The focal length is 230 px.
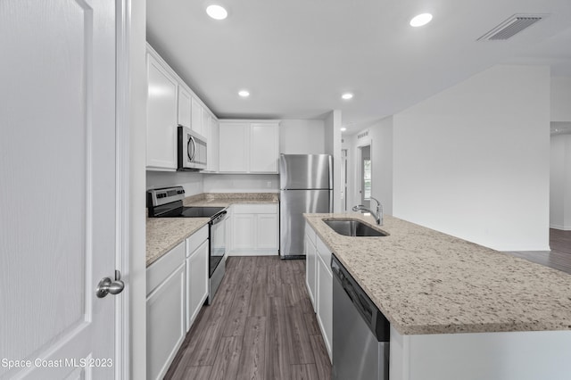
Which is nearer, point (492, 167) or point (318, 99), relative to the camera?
point (318, 99)

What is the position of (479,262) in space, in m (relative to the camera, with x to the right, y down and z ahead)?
(0.91, 0.34, 1.10)

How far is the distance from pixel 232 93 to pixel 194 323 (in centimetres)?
274

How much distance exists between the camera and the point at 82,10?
0.72 m

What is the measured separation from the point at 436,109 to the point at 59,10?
5.40 meters

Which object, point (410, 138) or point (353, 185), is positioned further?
point (353, 185)

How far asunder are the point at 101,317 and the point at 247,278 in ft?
7.93

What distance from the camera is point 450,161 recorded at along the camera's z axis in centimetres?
458

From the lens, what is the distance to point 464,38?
1.97 m

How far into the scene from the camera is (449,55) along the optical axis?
2271mm

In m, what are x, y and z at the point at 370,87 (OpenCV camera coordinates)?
(1.13, -1.36, 3.12)

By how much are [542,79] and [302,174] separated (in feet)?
15.9

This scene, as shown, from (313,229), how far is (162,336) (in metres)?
1.33

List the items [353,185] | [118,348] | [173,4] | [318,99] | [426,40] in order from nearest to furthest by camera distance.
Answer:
[118,348] → [173,4] → [426,40] → [318,99] → [353,185]

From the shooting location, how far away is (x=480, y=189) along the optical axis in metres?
4.57

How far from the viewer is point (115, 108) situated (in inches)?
34.1

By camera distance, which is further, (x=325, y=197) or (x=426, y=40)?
(x=325, y=197)

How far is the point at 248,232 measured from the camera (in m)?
4.04

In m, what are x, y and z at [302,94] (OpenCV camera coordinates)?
(0.24, -1.34, 3.28)

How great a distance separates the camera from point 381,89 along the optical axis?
319cm

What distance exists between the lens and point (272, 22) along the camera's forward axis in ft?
5.76

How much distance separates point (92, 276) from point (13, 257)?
260mm

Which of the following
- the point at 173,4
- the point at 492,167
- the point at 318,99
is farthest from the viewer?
the point at 492,167
